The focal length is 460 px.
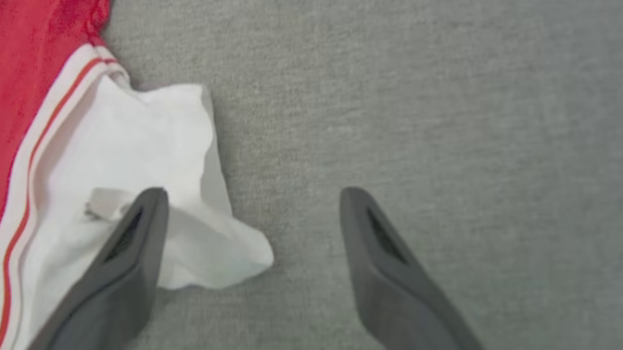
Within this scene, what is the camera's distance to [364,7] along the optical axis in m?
0.177

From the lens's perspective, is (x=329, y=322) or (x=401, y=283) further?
(x=329, y=322)

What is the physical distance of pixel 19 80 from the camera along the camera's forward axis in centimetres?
17.8

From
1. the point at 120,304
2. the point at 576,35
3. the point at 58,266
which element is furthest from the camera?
the point at 576,35

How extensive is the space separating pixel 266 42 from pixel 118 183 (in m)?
0.078

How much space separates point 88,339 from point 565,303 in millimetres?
135

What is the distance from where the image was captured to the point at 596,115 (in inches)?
6.23

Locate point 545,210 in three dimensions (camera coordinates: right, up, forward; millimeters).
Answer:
(73, -11, 152)

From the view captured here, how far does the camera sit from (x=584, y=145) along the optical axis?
156 millimetres

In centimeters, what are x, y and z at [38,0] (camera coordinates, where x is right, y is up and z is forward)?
(-12.3, 8.0, 18.9)

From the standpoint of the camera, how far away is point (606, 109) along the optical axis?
158 millimetres

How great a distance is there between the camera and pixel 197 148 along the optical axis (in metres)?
0.149

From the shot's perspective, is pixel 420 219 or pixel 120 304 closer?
pixel 120 304

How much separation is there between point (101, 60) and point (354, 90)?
0.099 m

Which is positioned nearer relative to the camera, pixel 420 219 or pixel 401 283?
pixel 401 283

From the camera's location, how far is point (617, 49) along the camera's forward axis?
164 mm

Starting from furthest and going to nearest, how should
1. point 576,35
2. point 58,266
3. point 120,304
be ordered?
point 576,35 > point 58,266 > point 120,304

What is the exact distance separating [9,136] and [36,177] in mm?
29

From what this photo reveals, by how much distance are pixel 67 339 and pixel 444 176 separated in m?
0.125

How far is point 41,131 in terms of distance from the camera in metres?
0.163

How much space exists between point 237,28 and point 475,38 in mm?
88

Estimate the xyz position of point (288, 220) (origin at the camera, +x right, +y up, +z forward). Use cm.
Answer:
(-0.8, -1.6, 15.8)

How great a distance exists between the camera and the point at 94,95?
16.4cm
